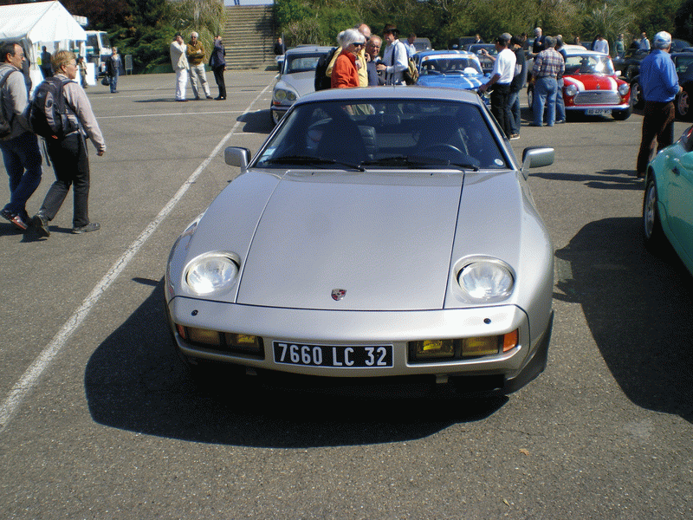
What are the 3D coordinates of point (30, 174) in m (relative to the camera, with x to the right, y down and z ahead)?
(-2.98, -0.80, 5.87)

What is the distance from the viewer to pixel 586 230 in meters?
5.62

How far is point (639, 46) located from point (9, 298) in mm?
23361

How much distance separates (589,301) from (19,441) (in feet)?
11.0

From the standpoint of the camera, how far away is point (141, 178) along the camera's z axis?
8.23 metres

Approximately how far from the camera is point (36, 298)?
432 cm

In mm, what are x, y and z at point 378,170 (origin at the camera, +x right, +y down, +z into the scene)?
(191, -528, 3664)

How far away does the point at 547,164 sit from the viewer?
411 cm

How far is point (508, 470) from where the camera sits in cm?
246

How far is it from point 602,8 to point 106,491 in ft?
139

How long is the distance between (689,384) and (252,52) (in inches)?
1444

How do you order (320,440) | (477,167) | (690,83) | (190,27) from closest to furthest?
(320,440)
(477,167)
(690,83)
(190,27)

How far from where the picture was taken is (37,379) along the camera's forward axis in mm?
3234

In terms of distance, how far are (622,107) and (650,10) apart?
1278 inches

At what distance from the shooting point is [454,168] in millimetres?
3627

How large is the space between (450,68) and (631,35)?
27766mm

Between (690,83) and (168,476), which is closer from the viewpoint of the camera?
(168,476)

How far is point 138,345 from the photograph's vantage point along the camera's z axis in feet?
11.7

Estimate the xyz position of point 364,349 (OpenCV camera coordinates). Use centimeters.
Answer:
(7, 35, 241)

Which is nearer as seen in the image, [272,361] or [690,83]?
[272,361]

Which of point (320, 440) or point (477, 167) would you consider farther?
point (477, 167)

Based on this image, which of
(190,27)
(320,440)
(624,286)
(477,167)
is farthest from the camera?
(190,27)

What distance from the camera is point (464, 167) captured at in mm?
3635
